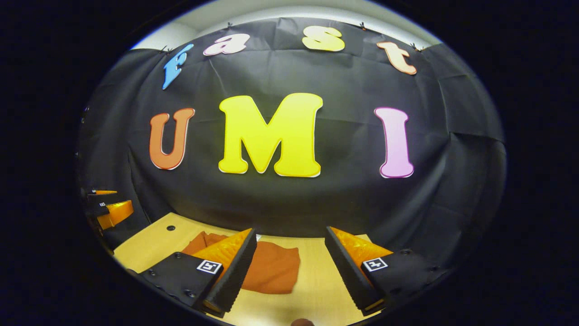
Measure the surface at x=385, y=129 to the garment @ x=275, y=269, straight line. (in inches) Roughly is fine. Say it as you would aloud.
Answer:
Twenty-seven inches.
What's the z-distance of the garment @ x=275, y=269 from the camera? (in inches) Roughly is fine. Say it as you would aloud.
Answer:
Fifteen inches.
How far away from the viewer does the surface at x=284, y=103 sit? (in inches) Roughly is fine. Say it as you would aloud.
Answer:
Seventeen inches.
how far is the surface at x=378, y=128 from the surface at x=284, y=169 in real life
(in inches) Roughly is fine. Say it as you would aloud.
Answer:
Fifteen inches.
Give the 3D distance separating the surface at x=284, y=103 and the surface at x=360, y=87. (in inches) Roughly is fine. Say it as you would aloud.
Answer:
Thirteen inches.
